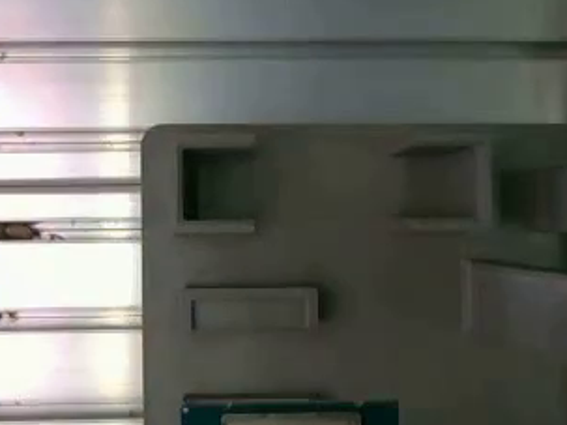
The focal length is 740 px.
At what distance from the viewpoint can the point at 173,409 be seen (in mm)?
319

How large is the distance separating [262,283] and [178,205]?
0.061 metres

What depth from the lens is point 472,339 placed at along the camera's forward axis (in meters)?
0.332

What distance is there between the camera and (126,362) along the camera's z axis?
1.064ft

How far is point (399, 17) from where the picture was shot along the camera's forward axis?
335 millimetres

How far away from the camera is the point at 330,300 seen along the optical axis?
32.6 cm

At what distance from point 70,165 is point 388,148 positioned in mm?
140

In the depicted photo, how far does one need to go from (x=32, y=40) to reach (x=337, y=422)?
0.241 m

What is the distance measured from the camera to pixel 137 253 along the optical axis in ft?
1.064

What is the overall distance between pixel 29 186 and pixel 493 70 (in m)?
0.214

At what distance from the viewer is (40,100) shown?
1.054ft

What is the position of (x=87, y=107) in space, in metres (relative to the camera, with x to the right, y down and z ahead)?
(-0.087, -0.046, 0.323)

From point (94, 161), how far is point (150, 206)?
33mm

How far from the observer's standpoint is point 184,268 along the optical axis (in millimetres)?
320

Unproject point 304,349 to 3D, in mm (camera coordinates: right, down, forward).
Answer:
(9, 60, 325)

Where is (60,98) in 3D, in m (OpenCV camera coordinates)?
(-0.098, -0.050, 0.322)

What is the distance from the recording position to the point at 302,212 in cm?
32.5

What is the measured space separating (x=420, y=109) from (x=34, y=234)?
0.181m
